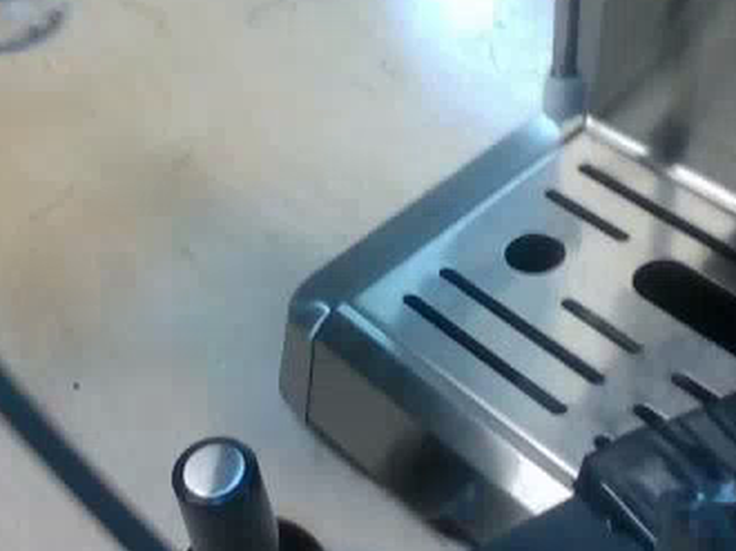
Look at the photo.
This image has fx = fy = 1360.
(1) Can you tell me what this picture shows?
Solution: It shows a close view of a slotted metal drip tray, likely part of an espresso machine, on a pale surface with a dark, silver-capped cylinder and a dark cable-like strip nearby.
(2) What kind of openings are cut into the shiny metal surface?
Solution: It has dark parallel slots of different lengths, plus a round hole and a wider rounded opening.
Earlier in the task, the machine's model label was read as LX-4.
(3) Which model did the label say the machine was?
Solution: The label was read as LX-4.
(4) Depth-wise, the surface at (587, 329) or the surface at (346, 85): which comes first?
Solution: The surface at (587, 329).
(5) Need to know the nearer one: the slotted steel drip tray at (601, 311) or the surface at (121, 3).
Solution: The slotted steel drip tray at (601, 311).
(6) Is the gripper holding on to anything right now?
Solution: No object can be seen held in the gripper, though only part of it may be in view at the bottom right.
